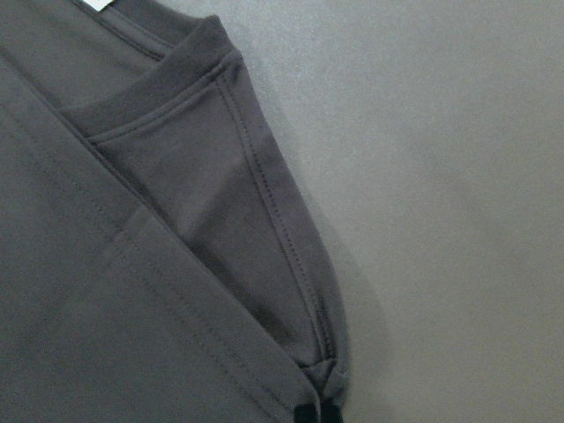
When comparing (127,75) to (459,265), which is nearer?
(459,265)

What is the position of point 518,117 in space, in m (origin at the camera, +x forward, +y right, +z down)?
(0.166, 0.096, -0.038)

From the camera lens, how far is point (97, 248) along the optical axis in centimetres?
17.1

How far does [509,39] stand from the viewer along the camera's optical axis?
0.171 m

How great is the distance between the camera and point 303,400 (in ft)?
0.504

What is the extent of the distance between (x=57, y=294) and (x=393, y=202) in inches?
5.72

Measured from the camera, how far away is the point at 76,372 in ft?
0.550

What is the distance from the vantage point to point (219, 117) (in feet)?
0.571

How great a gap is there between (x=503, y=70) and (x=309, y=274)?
0.383ft

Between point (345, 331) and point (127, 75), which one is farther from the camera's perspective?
point (127, 75)

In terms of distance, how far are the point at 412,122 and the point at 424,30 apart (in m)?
0.042

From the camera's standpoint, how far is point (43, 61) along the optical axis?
0.605ft

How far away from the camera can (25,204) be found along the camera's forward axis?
0.576 ft

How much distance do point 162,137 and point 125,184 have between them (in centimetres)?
2.5

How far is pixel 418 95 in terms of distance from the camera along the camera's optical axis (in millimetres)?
170

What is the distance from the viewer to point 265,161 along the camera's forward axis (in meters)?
0.170

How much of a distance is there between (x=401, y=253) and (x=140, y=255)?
106mm

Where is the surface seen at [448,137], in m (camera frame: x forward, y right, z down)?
(0.167, 0.068, -0.030)

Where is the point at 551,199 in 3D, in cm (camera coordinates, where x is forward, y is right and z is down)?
(16.0, 10.6, -0.4)

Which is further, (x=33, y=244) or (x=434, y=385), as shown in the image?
(x=33, y=244)

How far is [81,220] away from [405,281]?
0.136 metres
